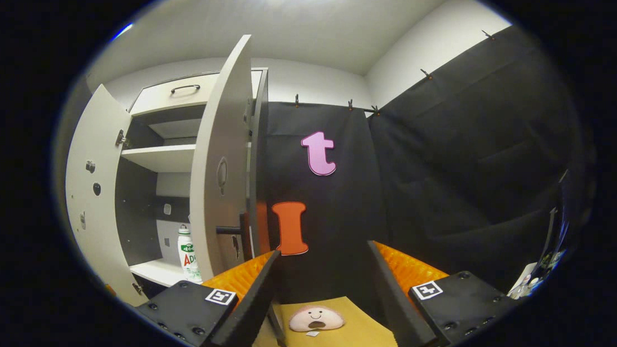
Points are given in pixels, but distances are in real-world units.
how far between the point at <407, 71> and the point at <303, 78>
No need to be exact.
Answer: 113 cm
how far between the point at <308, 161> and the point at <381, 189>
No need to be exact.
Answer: 46 cm
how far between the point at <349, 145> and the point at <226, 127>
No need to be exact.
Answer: 90 cm
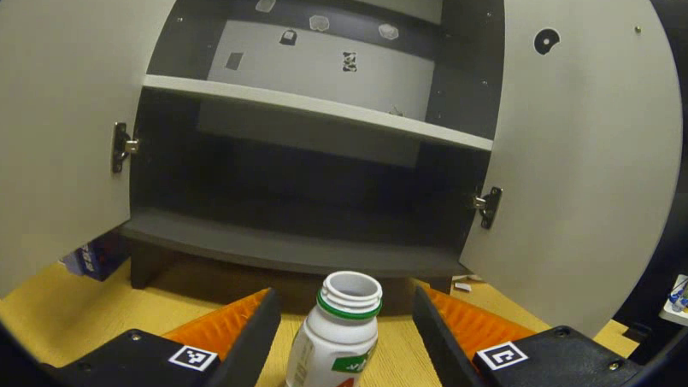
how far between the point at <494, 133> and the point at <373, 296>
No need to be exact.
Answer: 32 cm
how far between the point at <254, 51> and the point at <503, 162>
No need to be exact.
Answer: 52 cm
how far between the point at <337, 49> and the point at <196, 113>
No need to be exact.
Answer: 33 cm
